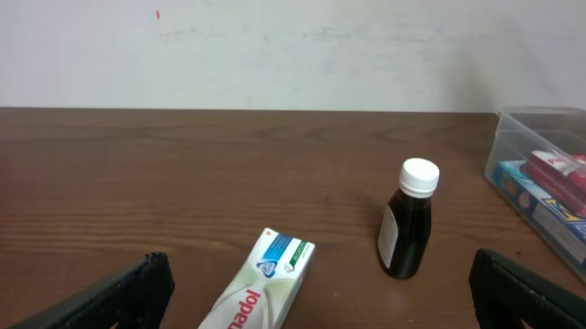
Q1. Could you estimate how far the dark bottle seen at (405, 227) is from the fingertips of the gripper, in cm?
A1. 18.9 cm.

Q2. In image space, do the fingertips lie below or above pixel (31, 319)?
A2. The fingertips appear above pixel (31, 319) in the shot.

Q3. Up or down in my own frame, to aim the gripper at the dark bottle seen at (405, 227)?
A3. Move the gripper down.

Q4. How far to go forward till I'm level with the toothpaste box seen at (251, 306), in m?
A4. Estimated 0.088 m.

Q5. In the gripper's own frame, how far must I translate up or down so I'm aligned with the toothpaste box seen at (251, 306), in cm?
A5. Go 13.0 cm down.

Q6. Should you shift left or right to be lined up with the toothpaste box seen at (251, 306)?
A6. Hmm, left.

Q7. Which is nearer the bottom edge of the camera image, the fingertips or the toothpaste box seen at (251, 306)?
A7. The toothpaste box seen at (251, 306) is closer to the bottom edge than the fingertips.

